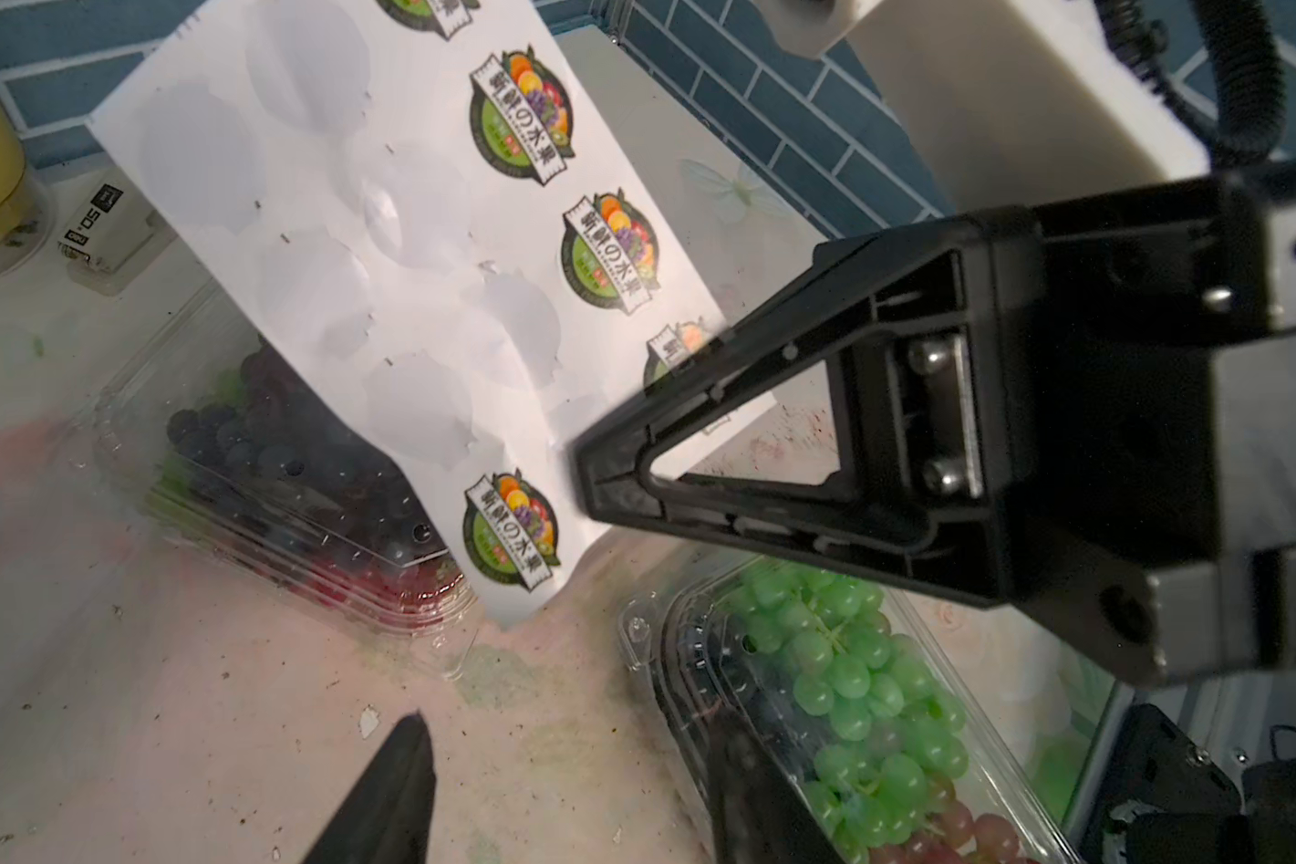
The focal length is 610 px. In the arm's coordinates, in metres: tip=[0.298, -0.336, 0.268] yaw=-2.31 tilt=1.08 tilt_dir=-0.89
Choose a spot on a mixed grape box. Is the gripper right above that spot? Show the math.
Mixed grape box: at (848, 688)
Spot straight below the gripper: (431, 785)
Gap right in the picture ~ 0.183 m
Gap up in the picture ~ 0.034 m
Picture right, in the arm's axes = (cos(yaw), sin(yaw)) = (cos(-2.31), sin(-2.31)) = (-0.674, -0.739)
Picture up, in the arm's axes = (-sin(yaw), cos(yaw)) = (0.739, -0.674)
Move = gap right * picture right + gap up * picture up = 0.183 * (-0.674, -0.739) + 0.034 * (0.739, -0.674) = (-0.098, -0.158) m
New position = tip + move = (0.298, -0.336) + (-0.098, -0.158) = (0.200, -0.494) m
Distance to move = sqrt((-0.098)**2 + (-0.158)**2) = 0.186 m
Lined up (within 0.02 m)? 0.186 >= 0.02, so no
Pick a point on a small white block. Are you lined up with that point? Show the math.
Small white block: at (109, 232)
Spot straight below the gripper: (431, 785)
Gap right in the picture ~ -0.226 m
Gap up in the picture ~ 0.263 m
Picture right, in the arm's axes = (cos(yaw), sin(yaw)) = (cos(-2.31), sin(-2.31)) = (-0.674, -0.739)
Picture up, in the arm's axes = (-sin(yaw), cos(yaw)) = (0.739, -0.674)
Move = gap right * picture right + gap up * picture up = -0.226 * (-0.674, -0.739) + 0.263 * (0.739, -0.674) = (0.347, -0.010) m
New position = tip + move = (0.298, -0.336) + (0.347, -0.010) = (0.645, -0.346) m
Distance to move = sqrt(0.347**2 + (-0.010)**2) = 0.347 m
Lined up (within 0.02 m)? 0.347 >= 0.02, so no
